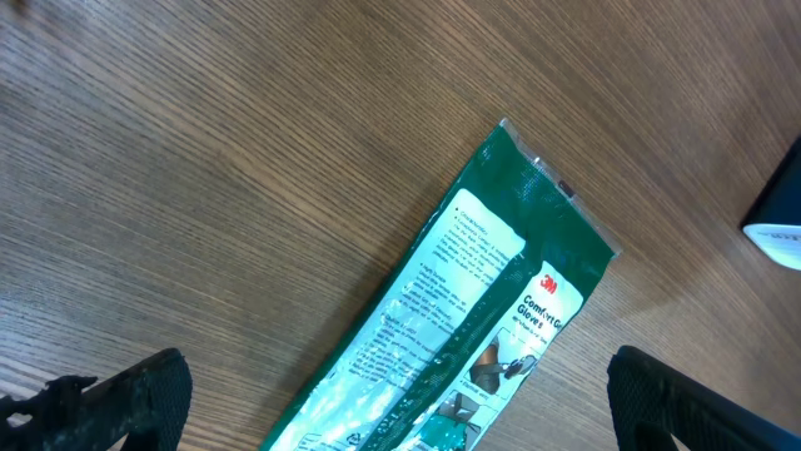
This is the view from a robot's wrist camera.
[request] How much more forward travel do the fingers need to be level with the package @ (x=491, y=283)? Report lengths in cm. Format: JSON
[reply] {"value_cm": 12.5}
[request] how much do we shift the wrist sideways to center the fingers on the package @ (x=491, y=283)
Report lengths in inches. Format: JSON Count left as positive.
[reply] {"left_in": -2.1}
